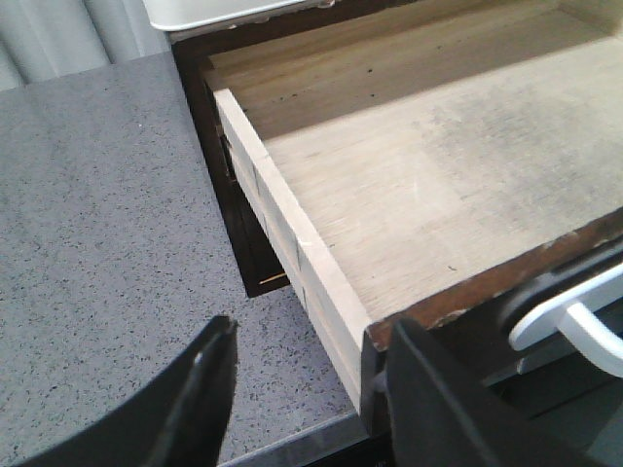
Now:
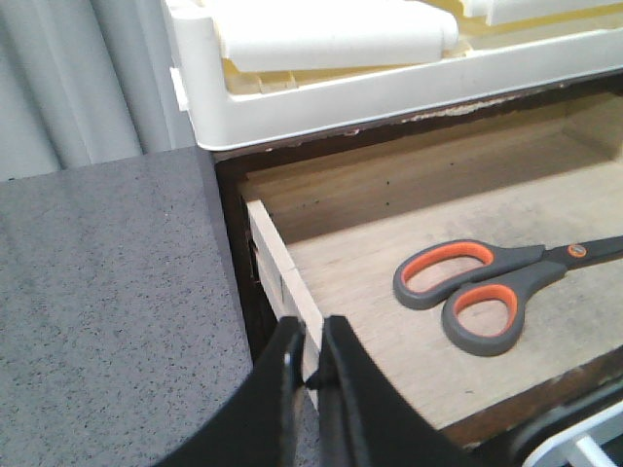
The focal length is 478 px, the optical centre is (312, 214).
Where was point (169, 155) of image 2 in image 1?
[138, 63]
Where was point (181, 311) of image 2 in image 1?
[163, 221]
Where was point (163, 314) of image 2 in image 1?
[144, 225]
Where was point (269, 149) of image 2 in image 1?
[232, 26]
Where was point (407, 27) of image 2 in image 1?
out of view
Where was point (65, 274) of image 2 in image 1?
[39, 191]
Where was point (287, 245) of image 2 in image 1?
[263, 140]
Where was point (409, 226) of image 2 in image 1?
[394, 114]
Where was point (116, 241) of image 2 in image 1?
[89, 155]
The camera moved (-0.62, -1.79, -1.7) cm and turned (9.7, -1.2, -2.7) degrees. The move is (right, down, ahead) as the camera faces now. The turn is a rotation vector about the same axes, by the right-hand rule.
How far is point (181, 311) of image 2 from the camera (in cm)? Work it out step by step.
Same point in image 1: (163, 221)
Lens distortion: small
Without the rotation = (163, 221) rotated by (-9.7, 1.2, 2.7) degrees = (170, 296)
Shift in y = 296 - 311 = -15 px
Pixels from centre = 296 - 214 = 82 px
Depth = (focal length × move down - pixels from centre × move ahead) / shift = (478 × (-1.79) - 82 × (-1.7)) / (-15) = (-855.62 - (-139.4)) / (-15) = -716.22 / (-15) = 47.7 cm
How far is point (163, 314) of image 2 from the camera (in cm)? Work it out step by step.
Same point in image 1: (144, 225)
Lens distortion: small
Without the rotation = (144, 225) rotated by (-9.7, 1.2, 2.7) degrees = (150, 299)
Shift in y = 299 - 314 = -15 px
Pixels from centre = 299 - 214 = 85 px
Depth = (focal length × move down - pixels from centre × move ahead) / shift = (478 × (-1.79) - 85 × (-1.7)) / (-15) = (-855.62 - (-144.5)) / (-15) = -711.12 / (-15) = 47.4 cm
